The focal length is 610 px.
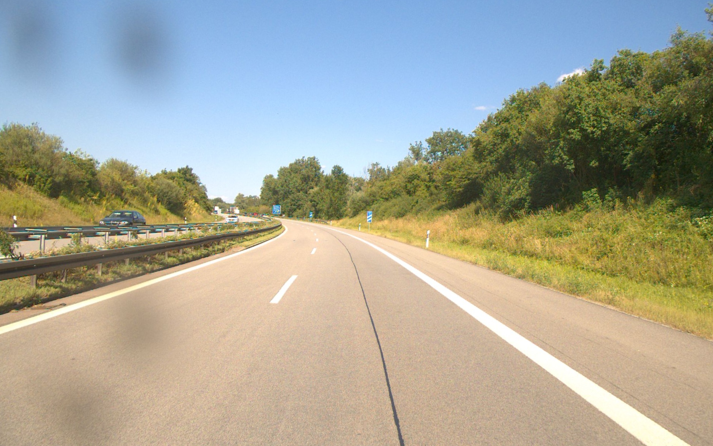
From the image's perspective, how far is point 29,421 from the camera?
15.9 ft

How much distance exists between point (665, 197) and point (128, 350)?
21.3 meters

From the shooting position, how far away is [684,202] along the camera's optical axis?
70.5 ft

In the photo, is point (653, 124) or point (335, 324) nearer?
point (335, 324)

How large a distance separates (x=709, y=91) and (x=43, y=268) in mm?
21329

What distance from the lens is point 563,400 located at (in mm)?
5465

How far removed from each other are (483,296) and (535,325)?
344 centimetres

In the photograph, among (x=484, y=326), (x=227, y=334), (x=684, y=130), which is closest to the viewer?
(x=227, y=334)

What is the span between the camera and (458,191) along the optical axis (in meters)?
59.4

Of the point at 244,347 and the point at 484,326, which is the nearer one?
the point at 244,347

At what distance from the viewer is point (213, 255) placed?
2729 cm

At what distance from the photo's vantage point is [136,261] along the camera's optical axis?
19.1m

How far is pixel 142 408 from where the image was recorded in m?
5.12

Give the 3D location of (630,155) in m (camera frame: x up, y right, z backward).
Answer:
(2.86, 12.19, -27.17)

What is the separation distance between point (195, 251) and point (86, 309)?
14628 millimetres

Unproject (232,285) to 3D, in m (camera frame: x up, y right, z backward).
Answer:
(-1.44, -3.00, -14.83)

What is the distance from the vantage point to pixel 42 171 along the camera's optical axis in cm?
5472

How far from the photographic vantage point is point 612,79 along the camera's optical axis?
27.6 metres

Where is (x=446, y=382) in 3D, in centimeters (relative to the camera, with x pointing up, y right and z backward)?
(-147, 87, -595)

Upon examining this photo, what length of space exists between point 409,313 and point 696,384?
5164 millimetres

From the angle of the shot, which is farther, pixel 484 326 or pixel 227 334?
pixel 484 326

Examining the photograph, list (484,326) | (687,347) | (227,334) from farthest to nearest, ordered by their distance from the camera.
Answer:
(484,326)
(227,334)
(687,347)

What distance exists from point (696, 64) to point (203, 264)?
21.3 metres
